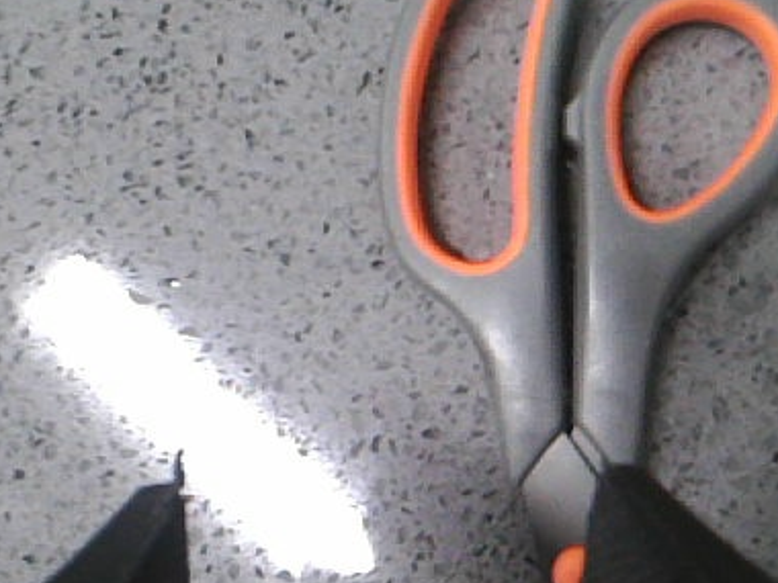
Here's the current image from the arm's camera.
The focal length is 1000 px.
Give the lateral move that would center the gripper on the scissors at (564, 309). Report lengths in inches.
Right by 1.2 in
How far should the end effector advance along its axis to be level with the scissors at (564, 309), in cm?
6.8 cm
